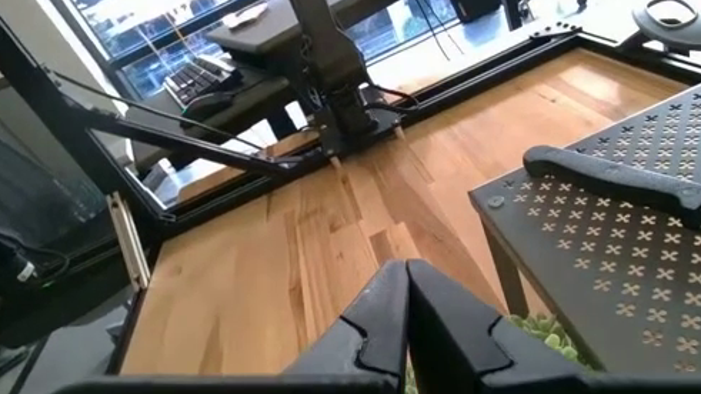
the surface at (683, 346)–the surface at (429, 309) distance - 14 cm.
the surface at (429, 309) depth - 8 cm.
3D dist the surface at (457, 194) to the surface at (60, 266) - 66 cm.
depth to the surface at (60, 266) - 78 cm.
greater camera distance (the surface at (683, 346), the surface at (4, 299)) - The surface at (4, 299).
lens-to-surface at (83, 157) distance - 66 cm.
